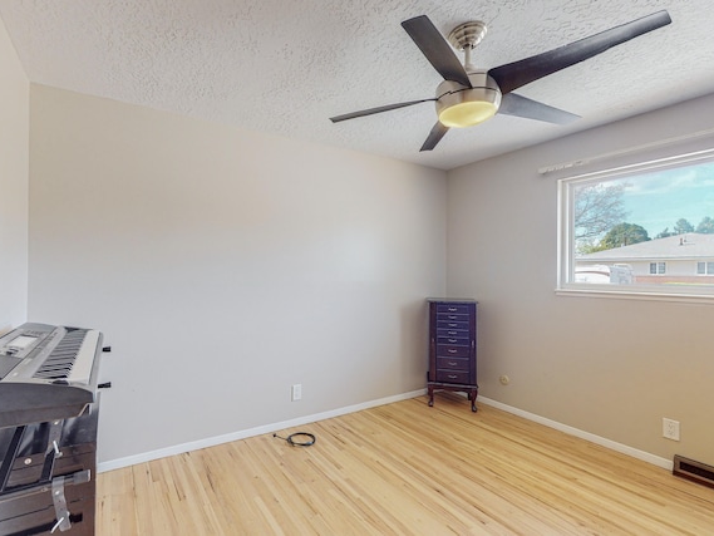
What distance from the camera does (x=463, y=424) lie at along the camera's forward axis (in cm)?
307

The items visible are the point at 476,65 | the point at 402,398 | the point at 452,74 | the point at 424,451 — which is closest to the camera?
the point at 452,74

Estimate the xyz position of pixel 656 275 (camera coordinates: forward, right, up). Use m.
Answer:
(2.62, 2.12, -0.05)

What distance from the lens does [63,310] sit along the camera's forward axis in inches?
82.5

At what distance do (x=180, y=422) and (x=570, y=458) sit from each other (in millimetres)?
2734

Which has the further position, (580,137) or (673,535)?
(580,137)

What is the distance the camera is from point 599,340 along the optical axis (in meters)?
2.80

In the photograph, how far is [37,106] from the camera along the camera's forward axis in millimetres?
2023

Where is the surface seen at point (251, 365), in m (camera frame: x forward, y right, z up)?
(2.76, -0.83, -0.76)

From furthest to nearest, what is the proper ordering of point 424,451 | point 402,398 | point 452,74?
point 402,398
point 424,451
point 452,74

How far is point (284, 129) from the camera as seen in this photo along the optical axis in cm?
277

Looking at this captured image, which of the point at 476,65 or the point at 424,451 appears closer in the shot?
the point at 476,65

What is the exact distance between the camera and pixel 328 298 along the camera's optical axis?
3178 mm

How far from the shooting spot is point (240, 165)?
2704mm

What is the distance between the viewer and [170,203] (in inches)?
95.4

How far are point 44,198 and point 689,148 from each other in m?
4.03

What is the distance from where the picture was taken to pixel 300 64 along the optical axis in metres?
1.91

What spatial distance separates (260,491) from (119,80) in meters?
2.53

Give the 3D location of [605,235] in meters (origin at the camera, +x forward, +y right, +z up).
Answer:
(2.92, 1.97, 0.26)

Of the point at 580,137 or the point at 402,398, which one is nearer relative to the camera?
the point at 580,137

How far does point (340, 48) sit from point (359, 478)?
246 centimetres

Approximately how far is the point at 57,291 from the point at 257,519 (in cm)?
175

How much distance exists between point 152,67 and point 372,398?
10.1 feet
